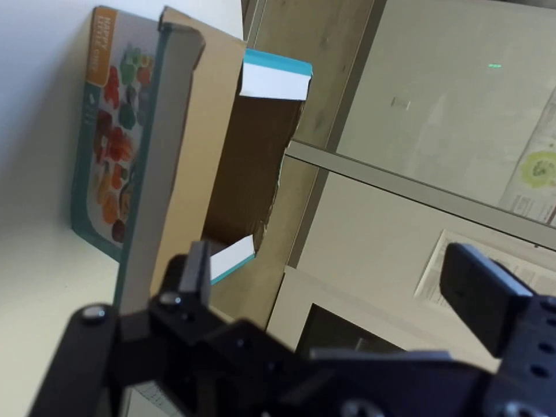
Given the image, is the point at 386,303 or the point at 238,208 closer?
the point at 238,208

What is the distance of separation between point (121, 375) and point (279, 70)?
1.001 feet

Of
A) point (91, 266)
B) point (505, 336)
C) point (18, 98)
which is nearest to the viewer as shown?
point (505, 336)

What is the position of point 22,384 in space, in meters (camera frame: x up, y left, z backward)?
(-0.194, 0.282, -0.449)

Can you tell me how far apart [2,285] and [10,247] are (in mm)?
39

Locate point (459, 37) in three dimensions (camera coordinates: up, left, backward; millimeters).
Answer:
(1104, -1167, -2858)

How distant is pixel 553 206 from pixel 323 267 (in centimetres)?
155.8

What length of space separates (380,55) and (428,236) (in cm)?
130.7

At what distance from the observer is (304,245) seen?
345.0 cm

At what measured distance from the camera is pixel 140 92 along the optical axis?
1.180ft

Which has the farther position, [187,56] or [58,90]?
[58,90]

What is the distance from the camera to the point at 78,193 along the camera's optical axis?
41.9 centimetres

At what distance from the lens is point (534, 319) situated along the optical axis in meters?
0.109

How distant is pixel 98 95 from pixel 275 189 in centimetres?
20.5

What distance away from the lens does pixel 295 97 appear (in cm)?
41.2

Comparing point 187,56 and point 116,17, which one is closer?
point 187,56

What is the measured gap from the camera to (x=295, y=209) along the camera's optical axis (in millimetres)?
3219

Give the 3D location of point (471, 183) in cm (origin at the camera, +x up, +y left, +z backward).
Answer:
(16.1, -125.9, -288.8)

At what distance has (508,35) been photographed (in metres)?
2.762

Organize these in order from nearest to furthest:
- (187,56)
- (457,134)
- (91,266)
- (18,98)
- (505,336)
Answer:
(505,336)
(187,56)
(18,98)
(91,266)
(457,134)

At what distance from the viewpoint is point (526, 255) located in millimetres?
2908

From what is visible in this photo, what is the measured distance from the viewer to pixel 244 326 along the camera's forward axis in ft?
0.321

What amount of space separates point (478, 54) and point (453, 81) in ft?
0.688
